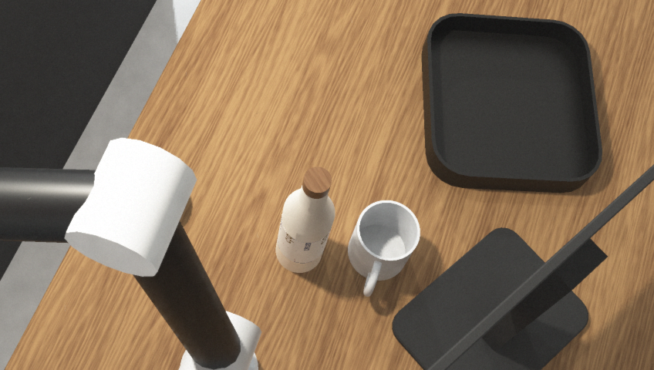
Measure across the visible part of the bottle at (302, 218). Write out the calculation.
Actual size ≈ 5.8 cm
Opposite edges: (282, 212), (331, 227)
Size in the image = √((331 - 282)² + (227 - 212)²) = 51 px
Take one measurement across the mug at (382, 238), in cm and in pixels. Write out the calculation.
Actual size ≈ 10.7 cm
Opposite edges: (360, 274), (403, 205)
Size in the image = √((403 - 360)² + (274 - 205)²) = 81 px
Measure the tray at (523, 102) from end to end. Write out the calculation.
Actual size ≈ 24.1 cm
Opposite edges: (423, 102), (595, 102)
Size in the image = 595 - 423 = 172 px
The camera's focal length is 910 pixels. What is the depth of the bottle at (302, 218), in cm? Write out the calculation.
Distance from the camera = focal length · actual size / size in the image = 910 · 5.8 / 51 = 103.5 cm
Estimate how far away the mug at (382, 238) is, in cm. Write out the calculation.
Distance from the camera = focal length · actual size / size in the image = 910 · 10.7 / 81 = 120.2 cm
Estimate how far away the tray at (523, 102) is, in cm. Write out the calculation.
Distance from the camera = focal length · actual size / size in the image = 910 · 24.1 / 172 = 127.5 cm
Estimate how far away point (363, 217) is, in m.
1.140
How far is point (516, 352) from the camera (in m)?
1.144
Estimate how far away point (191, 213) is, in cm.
117.8
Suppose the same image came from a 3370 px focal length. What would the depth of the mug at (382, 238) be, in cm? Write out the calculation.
Distance from the camera = focal length · actual size / size in the image = 3370 · 10.7 / 81 = 445.2 cm
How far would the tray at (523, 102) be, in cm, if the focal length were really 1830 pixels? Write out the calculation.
Distance from the camera = focal length · actual size / size in the image = 1830 · 24.1 / 172 = 256.4 cm
